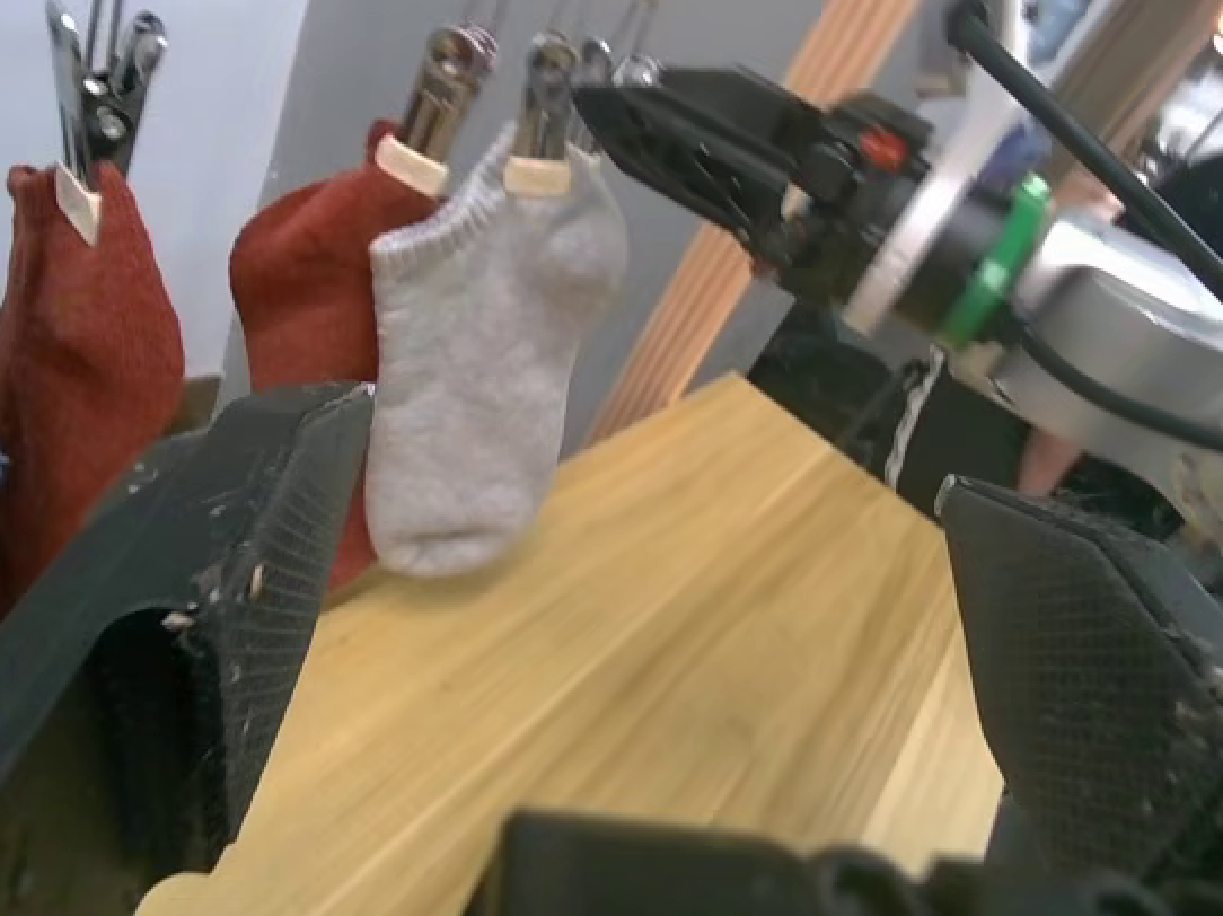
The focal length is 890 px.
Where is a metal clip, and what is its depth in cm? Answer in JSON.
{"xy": [542, 131], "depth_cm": 25.4}
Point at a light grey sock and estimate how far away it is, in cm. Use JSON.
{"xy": [493, 289], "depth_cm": 29.3}
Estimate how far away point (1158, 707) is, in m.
0.069
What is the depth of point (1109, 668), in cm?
7.5
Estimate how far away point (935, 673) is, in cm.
44.6
